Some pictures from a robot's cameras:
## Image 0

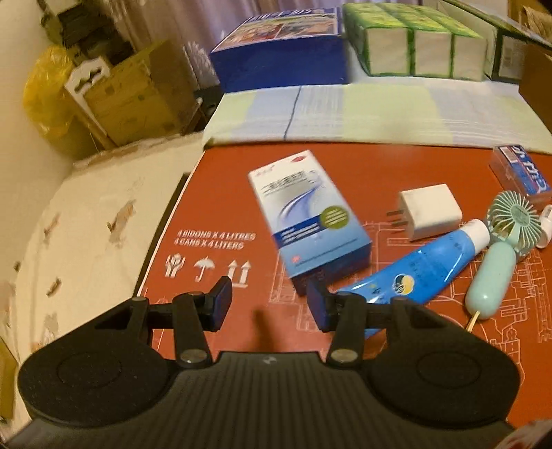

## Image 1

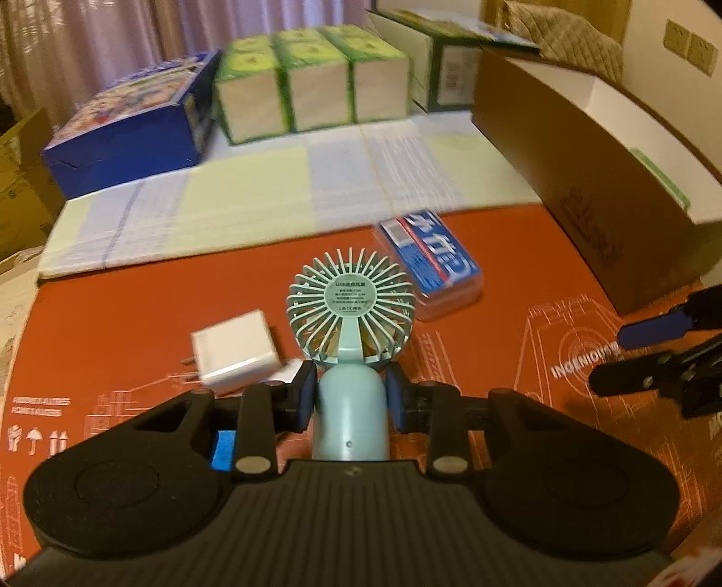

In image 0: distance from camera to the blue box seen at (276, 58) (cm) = 36
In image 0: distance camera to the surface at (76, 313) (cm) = 59
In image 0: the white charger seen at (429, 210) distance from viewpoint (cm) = 19
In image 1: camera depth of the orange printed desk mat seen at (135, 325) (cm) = 24
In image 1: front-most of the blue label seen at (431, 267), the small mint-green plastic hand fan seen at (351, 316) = small mint-green plastic hand fan
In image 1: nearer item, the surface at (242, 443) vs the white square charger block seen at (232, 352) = surface at (242, 443)
